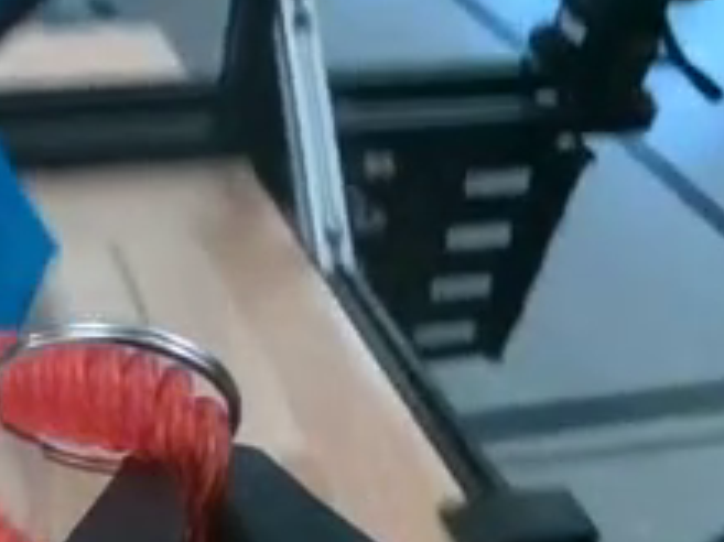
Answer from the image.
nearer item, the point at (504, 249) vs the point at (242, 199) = The point at (242, 199).
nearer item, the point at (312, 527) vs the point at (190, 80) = The point at (312, 527).
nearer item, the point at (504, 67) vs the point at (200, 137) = The point at (200, 137).
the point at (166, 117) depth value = 0.639 metres.
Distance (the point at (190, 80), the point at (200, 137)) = 0.052 metres.
